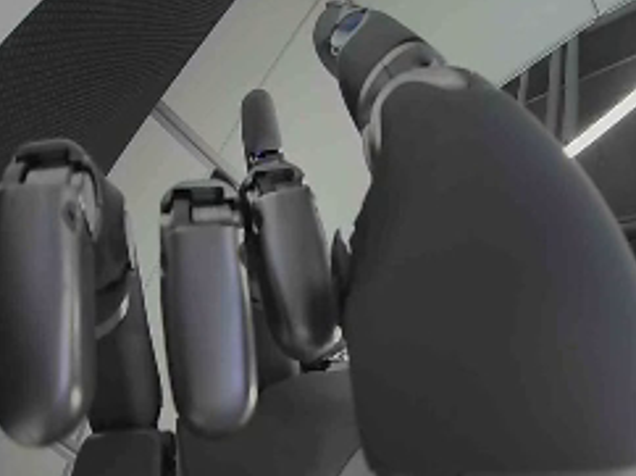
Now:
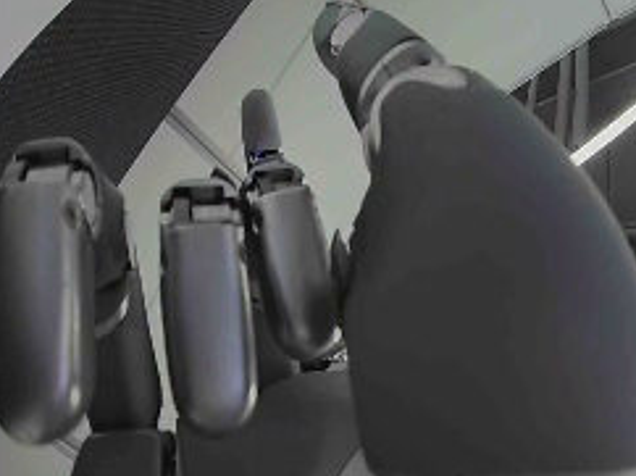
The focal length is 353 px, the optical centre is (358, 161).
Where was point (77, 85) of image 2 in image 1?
[60, 75]
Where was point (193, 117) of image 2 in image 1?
[181, 112]
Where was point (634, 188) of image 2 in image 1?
[624, 183]
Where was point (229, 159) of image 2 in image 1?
[218, 155]
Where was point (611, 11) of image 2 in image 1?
[599, 7]
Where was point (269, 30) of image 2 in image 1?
[257, 25]
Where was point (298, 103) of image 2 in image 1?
[286, 99]
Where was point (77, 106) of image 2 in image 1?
[60, 96]
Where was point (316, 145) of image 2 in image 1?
[304, 141]
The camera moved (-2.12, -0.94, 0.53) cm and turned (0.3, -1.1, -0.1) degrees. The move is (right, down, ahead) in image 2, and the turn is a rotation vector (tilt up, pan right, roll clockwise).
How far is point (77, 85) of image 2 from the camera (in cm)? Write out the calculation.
Match in image 1: (60, 75)
Lens distortion: too large to triangulate
Depth by eye ~ 27.4 cm
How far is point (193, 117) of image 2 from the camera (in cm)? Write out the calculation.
Match in image 1: (181, 112)
Lens distortion: too large to triangulate
Depth by eye ~ 119.6 cm
